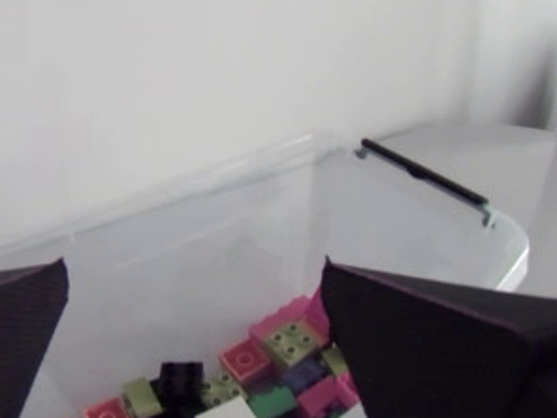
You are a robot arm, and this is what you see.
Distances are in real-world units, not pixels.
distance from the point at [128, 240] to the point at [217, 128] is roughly 32.1 cm
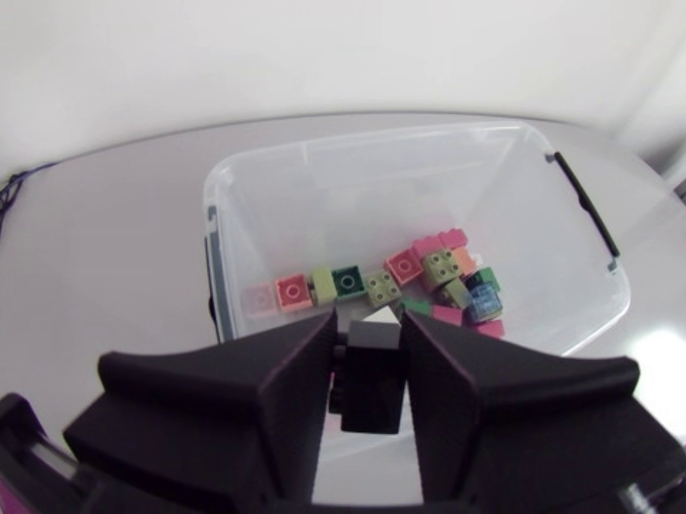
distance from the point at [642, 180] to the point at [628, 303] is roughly 60.6 cm
